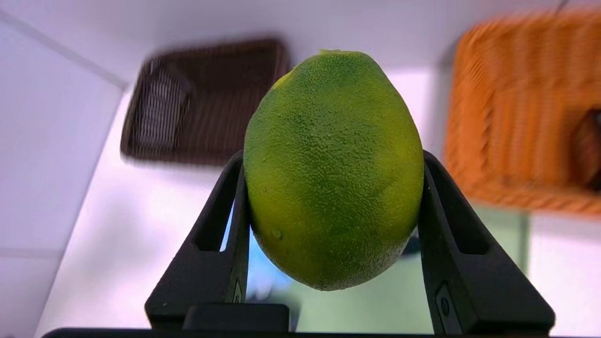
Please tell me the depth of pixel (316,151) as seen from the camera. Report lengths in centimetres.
Around 8.2 centimetres.
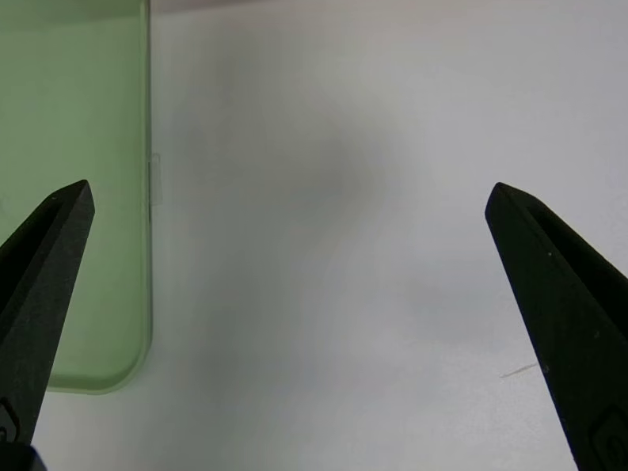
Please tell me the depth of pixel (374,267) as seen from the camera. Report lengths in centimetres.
Around 28.3 centimetres.
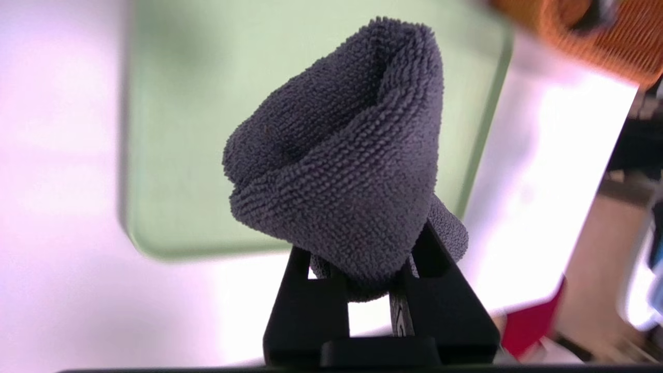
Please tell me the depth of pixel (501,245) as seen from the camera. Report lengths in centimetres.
Around 53.2 centimetres.
